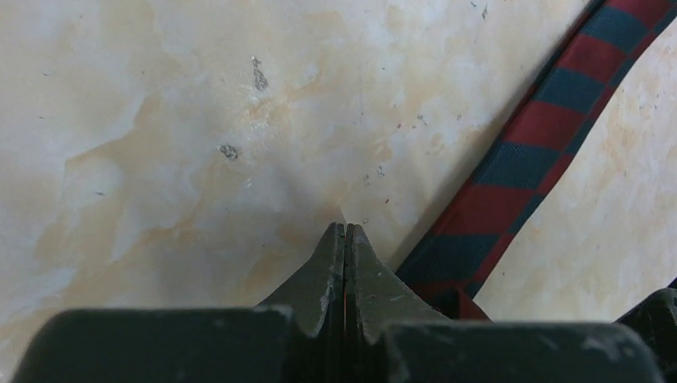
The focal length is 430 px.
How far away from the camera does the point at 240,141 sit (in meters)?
0.132

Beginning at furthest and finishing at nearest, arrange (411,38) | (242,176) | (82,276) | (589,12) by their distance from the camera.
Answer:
(589,12), (411,38), (242,176), (82,276)

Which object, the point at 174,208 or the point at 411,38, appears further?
the point at 411,38

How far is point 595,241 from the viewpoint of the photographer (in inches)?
10.10

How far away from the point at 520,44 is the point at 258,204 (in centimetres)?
14.5

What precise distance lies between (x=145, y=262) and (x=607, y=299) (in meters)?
0.278

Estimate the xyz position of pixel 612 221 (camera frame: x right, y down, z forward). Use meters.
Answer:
(0.171, 0.019, 0.265)

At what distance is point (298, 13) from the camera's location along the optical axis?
13.7 cm

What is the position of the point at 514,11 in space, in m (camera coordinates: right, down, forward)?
(0.081, -0.082, 0.192)

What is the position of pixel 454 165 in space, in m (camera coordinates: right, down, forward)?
(0.049, -0.011, 0.183)

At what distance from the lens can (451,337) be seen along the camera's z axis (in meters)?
0.032

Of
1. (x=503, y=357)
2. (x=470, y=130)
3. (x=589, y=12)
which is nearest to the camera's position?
(x=503, y=357)

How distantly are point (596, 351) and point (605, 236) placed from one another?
0.896 ft

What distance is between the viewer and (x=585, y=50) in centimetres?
20.6

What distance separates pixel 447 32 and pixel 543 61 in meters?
0.068

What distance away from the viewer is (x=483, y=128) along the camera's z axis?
0.624 ft

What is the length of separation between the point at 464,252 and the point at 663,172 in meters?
0.217

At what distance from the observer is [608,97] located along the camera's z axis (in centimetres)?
22.6

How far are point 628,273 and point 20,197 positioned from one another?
33.0 centimetres

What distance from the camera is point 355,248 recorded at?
0.393 feet

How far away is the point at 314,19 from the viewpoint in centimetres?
14.0

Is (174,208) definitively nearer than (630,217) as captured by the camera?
Yes

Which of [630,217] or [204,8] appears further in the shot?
[630,217]
